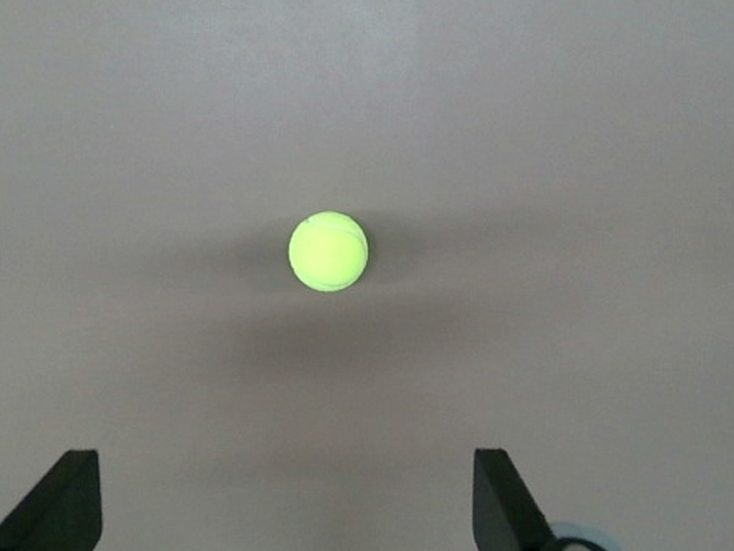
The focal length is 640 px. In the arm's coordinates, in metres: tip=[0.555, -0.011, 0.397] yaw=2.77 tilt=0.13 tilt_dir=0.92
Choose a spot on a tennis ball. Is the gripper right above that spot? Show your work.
Tennis ball: at (329, 241)
Going straight down, the gripper lands at: (333, 197)
Error right in the image ≈ 0.000 m
Error up in the image ≈ -0.019 m
Image right, in the arm's axes = (cos(yaw), sin(yaw)) = (cos(2.77), sin(2.77)) = (-0.932, 0.363)
Image up, in the arm's axes = (-sin(yaw), cos(yaw)) = (-0.363, -0.932)
Move = error right × image right + error up × image up = 0.000 × (-0.932, 0.363) + (-0.019) × (-0.363, -0.932) = (0.007, 0.018) m
Goal = tip + move = (0.555, -0.011) + (0.007, 0.018) = (0.562, 0.007) m
Distance to move = √(0.007² + 0.018²) = 0.019 m
Lined up (within 0.02 m)? 0.019 < 0.02, so yes
